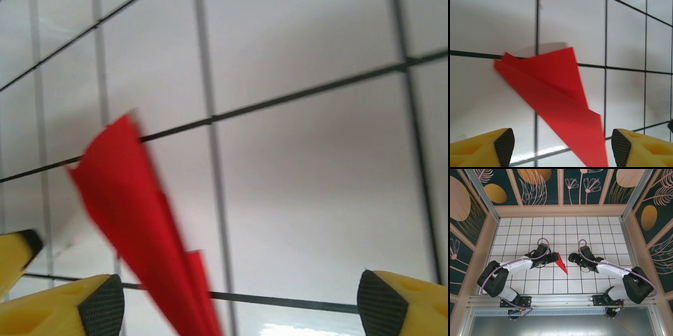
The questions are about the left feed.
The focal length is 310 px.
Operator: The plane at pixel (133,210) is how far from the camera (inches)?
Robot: 8.4 inches
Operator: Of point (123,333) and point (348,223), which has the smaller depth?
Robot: Point (348,223)
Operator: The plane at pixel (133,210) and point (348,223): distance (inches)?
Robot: 5.6 inches
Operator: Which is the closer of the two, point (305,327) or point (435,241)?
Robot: Point (435,241)
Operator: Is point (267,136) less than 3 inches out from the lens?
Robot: No
